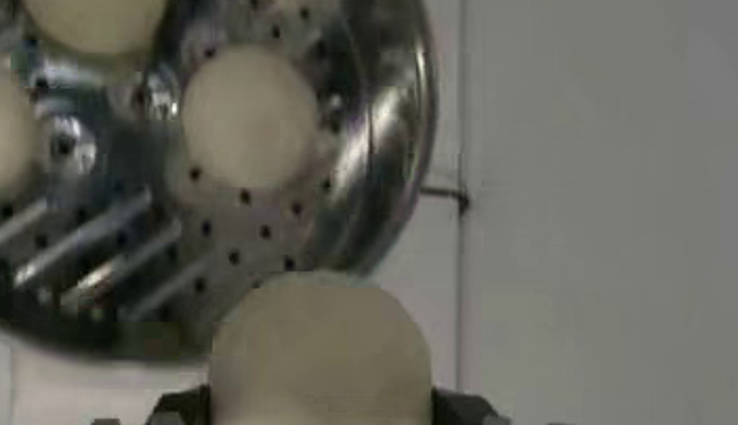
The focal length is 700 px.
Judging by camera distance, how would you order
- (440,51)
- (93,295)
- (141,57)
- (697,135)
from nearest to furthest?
(93,295) → (141,57) → (697,135) → (440,51)

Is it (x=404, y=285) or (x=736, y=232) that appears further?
(x=404, y=285)

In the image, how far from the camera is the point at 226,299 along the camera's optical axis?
382mm

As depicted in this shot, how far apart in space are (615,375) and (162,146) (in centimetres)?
31.4

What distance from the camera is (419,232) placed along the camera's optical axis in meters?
0.609

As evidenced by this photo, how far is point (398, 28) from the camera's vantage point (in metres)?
0.379

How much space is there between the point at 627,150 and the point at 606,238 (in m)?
0.060

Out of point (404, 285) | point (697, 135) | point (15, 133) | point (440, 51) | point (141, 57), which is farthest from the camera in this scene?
point (440, 51)

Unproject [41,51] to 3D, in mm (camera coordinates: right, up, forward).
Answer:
(-177, 87, 361)

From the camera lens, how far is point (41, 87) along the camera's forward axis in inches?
14.11

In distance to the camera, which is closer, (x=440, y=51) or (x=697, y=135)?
(x=697, y=135)

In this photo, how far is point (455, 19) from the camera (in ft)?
2.212

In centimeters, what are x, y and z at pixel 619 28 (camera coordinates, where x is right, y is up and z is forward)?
(17.1, 12.6, 51.1)

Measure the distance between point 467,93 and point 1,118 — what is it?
441 millimetres

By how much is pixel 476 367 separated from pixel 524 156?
17.4 centimetres

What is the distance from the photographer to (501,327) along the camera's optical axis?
1.833ft

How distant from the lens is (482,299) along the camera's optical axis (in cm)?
58.8

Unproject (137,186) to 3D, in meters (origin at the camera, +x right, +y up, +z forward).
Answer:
(-0.128, 0.014, 0.373)

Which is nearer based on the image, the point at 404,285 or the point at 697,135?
the point at 697,135

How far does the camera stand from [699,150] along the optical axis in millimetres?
438

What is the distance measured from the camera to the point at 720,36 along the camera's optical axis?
43.6 centimetres

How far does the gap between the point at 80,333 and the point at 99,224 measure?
0.059 metres

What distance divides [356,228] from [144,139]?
12.8 centimetres
